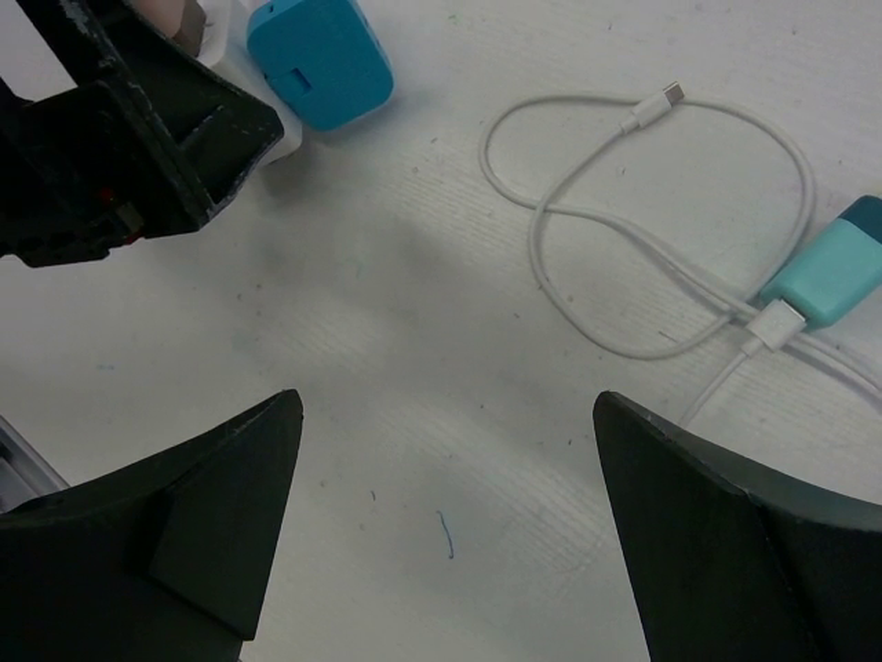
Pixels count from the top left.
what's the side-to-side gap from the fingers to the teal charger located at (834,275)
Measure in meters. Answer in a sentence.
The sideways correction needed to align the end effector with the teal charger located at (834,275) is 0.138 m to the right.
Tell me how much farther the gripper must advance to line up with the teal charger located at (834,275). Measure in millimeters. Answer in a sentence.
The remaining forward travel before the fingers are even with the teal charger located at (834,275) is 58 mm.
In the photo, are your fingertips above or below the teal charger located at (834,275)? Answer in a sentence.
The fingertips appear below the teal charger located at (834,275) in the photo.
